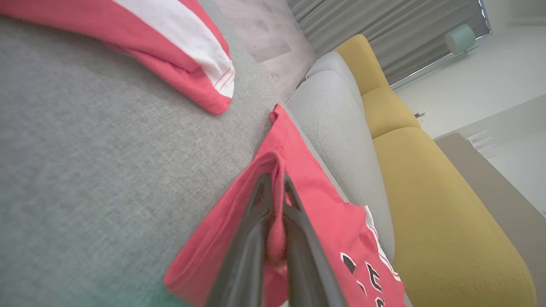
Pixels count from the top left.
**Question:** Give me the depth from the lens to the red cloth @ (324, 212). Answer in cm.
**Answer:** roughly 23.4 cm

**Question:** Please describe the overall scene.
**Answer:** The view, which is tilted, shows a gripper holding red fabric above a grey upholstered surface, with another piece of red and white fabric nearby. Behind it are a yellow sofa, a pale floor, grey curtains and white walls.

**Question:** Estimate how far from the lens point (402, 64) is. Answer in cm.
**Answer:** roughly 298.1 cm

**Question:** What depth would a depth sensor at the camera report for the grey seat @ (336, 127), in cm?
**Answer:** roughly 63.8 cm

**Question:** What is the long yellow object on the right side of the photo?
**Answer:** It appears to be a yellow sofa.

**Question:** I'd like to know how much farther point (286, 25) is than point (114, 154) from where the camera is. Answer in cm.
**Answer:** roughly 221.5 cm

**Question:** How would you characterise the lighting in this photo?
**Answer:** The scene is brightly lit, with a pale and slightly hazy appearance.

